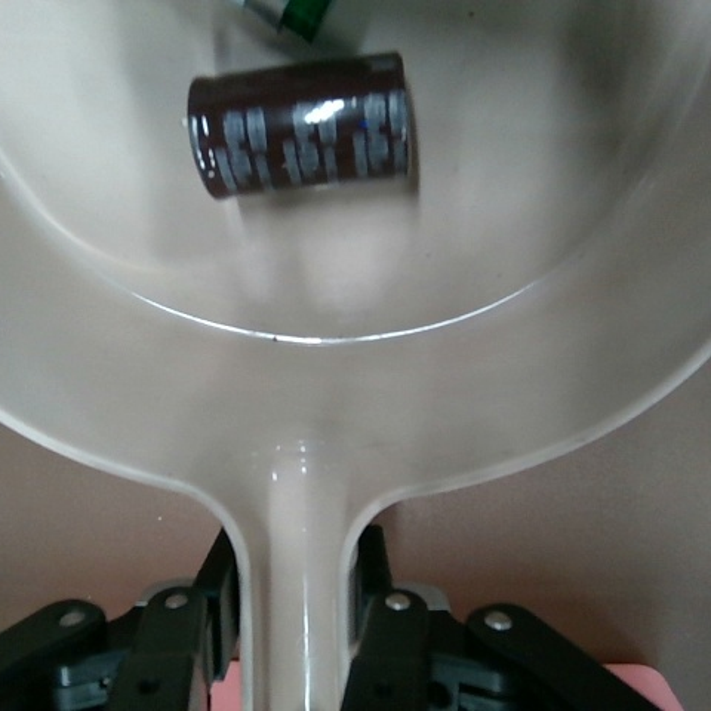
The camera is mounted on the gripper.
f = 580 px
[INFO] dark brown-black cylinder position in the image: (304, 125)
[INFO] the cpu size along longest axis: Can't see any cpu
